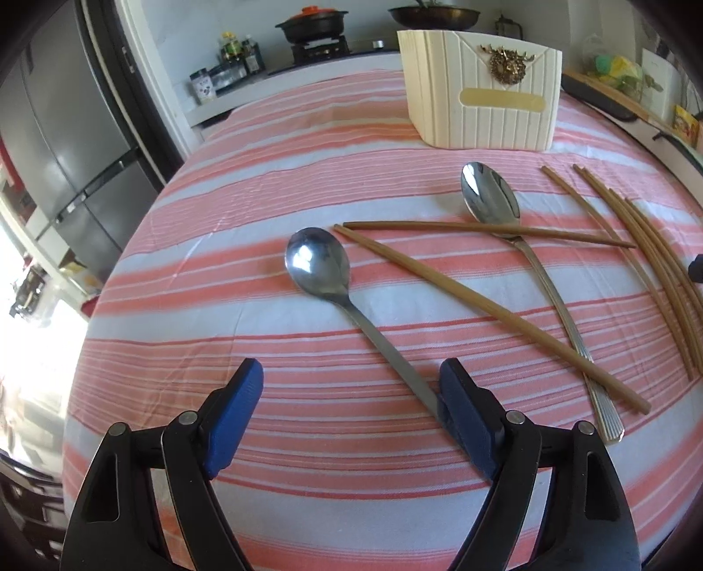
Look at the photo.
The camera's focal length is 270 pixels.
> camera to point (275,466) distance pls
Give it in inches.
about 4.0 inches
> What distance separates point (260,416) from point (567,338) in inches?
about 6.4 inches
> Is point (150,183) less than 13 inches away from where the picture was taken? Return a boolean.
false
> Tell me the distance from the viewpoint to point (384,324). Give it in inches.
about 5.4 inches
